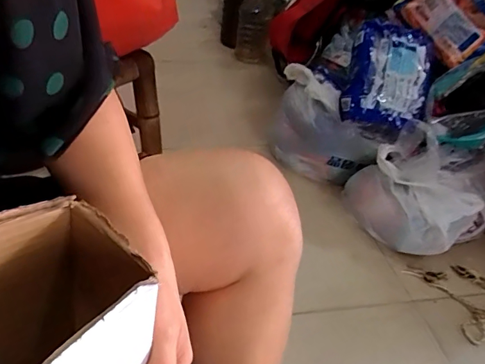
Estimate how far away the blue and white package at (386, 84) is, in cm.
99.8
